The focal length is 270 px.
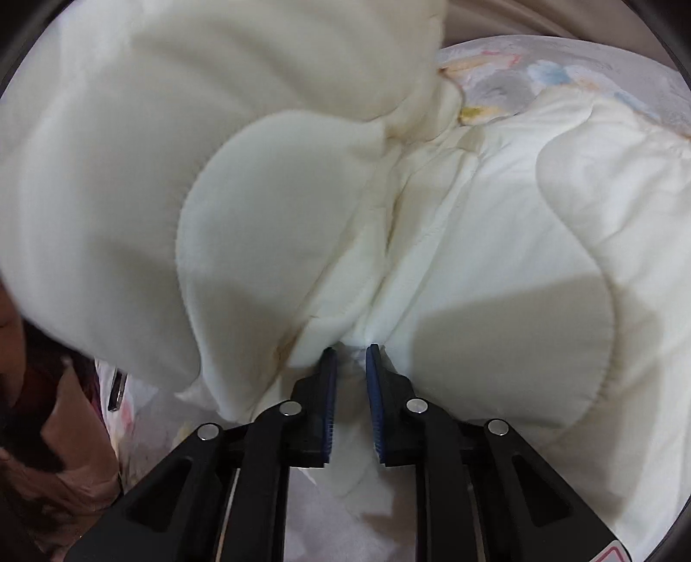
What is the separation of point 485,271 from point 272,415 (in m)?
0.099

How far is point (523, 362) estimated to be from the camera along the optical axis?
0.262 feet

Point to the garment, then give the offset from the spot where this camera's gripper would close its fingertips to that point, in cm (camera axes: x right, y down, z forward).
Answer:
[475, 259], offset (5.6, -5.0, -2.0)

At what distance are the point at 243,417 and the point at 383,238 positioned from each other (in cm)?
11.5

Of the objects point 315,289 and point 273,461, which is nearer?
point 273,461

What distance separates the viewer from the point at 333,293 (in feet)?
0.398

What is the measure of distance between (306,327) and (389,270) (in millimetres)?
47

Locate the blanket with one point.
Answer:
(514,202)

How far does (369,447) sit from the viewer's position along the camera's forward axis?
9.7 cm

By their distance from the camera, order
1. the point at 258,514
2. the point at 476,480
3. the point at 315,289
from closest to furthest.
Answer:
the point at 258,514 → the point at 476,480 → the point at 315,289

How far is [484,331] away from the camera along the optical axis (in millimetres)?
95

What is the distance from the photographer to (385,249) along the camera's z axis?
0.131 m

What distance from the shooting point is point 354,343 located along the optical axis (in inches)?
4.83

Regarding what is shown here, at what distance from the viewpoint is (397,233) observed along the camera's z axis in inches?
5.29

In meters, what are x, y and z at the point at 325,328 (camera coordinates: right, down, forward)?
(-0.009, 0.017, 0.118)

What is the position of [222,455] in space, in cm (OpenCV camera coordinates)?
(-3.6, 4.8, 6.2)

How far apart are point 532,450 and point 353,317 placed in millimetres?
92

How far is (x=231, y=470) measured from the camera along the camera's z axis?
0.211 feet

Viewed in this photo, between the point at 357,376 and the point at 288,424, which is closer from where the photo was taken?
the point at 288,424
